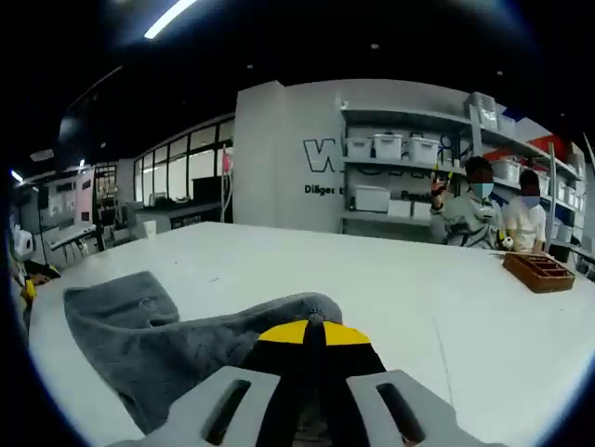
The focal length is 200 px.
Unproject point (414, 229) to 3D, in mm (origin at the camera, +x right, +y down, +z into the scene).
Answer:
(1329, -38, 2244)

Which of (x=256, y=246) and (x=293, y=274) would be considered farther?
(x=256, y=246)

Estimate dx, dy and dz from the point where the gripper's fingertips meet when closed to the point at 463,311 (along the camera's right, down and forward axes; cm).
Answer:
(31.4, 11.1, 16.7)

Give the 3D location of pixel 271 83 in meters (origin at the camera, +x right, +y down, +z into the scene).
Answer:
(-0.551, -2.209, 2.264)

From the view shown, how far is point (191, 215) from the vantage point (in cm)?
230.4

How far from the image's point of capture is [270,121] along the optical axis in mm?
2441

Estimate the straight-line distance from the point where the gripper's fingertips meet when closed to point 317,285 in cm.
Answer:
32.8

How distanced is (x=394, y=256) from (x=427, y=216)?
163.8 cm

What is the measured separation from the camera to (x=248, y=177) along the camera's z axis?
2.729m

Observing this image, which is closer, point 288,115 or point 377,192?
point 377,192

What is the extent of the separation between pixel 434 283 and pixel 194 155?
190.13 inches

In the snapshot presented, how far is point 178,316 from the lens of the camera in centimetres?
27.9

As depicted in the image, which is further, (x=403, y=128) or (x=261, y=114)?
(x=261, y=114)

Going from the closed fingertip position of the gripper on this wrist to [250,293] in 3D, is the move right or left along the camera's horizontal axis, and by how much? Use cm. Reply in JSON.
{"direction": "left", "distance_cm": 13.7}

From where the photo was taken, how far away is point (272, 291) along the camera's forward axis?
413mm

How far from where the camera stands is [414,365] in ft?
0.655

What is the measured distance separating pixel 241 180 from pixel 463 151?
126.10 inches

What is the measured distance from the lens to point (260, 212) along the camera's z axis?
110.61 inches

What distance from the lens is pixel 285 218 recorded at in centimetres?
283.3

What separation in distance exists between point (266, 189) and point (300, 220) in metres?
0.660

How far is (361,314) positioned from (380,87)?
2.859 meters

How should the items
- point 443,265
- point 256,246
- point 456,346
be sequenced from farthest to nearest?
1. point 256,246
2. point 443,265
3. point 456,346

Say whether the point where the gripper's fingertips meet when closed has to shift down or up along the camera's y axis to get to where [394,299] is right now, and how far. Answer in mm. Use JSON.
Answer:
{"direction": "down", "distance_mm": 88}

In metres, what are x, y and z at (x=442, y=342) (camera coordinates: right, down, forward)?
(0.218, 0.180, 0.230)

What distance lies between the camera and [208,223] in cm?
117.2

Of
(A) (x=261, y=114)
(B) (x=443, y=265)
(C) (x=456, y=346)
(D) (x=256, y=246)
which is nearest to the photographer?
(C) (x=456, y=346)

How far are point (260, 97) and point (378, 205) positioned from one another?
2.291 meters
